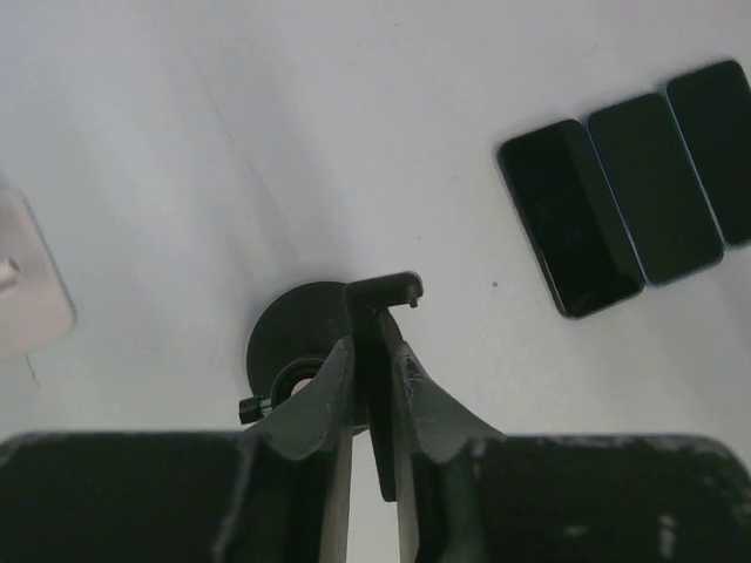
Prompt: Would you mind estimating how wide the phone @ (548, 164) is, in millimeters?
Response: 72

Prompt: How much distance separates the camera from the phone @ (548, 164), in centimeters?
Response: 35

